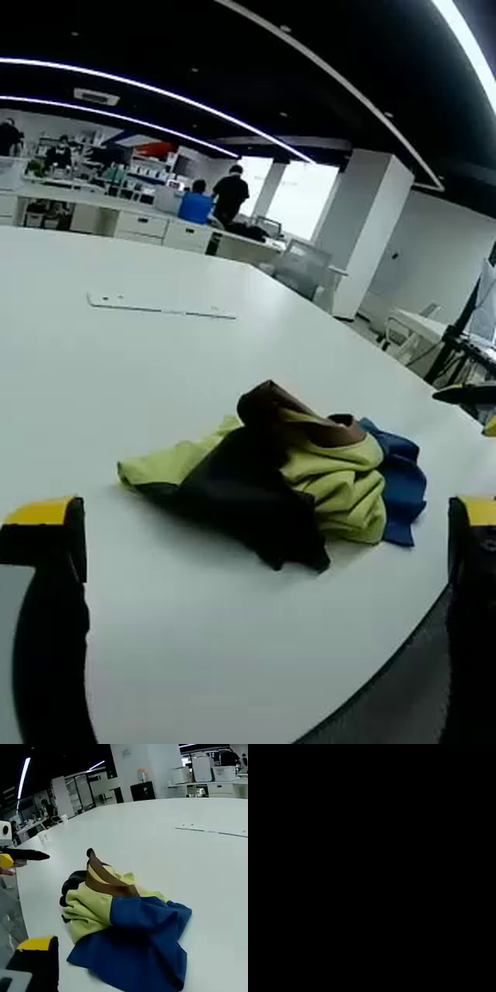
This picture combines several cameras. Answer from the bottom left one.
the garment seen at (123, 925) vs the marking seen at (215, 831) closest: garment
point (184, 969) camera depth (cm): 15.7
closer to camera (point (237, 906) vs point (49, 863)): point (237, 906)
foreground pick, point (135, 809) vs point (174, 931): point (174, 931)
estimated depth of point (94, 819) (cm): 121.6
